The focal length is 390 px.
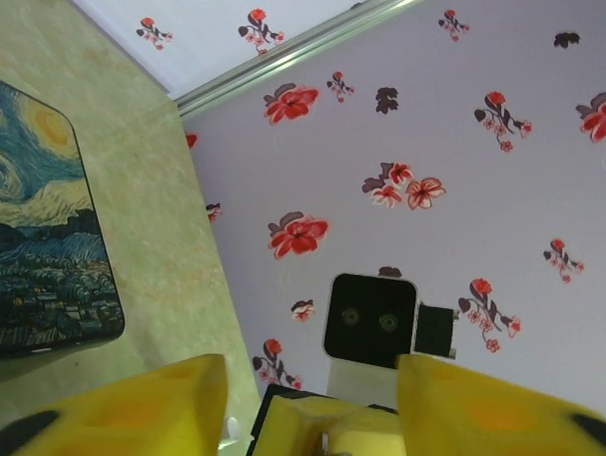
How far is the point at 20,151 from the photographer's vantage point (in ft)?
0.794

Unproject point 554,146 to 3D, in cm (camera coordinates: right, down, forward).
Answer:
(43.0, -13.9, 66.0)

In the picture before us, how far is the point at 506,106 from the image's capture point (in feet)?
2.277

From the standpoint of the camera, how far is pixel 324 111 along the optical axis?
78.2 centimetres

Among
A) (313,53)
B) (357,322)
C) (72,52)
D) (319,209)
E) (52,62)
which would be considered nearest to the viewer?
(357,322)

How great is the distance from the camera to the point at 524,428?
6.2 cm

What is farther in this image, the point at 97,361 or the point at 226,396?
the point at 97,361

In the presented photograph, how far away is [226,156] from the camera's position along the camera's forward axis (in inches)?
32.25

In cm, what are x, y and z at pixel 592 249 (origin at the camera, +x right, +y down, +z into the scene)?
(46.1, 3.4, 61.4)

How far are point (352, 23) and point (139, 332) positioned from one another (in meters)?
0.692

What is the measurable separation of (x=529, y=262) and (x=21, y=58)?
741 mm

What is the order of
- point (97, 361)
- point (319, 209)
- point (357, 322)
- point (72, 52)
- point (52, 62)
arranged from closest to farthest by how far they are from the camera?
point (357, 322)
point (97, 361)
point (52, 62)
point (72, 52)
point (319, 209)

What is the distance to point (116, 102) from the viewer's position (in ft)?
1.862

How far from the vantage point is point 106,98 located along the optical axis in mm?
545

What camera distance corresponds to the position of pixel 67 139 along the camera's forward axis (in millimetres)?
290

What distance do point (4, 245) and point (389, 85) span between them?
0.703 metres

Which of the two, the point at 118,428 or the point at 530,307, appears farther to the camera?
the point at 530,307

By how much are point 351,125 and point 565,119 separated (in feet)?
1.214

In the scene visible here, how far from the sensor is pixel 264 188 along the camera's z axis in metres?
0.781

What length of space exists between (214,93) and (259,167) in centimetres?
19.4

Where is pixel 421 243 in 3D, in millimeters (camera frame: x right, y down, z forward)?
(208, 27, 683)

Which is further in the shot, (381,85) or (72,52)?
(381,85)

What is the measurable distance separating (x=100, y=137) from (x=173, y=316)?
24.2 centimetres
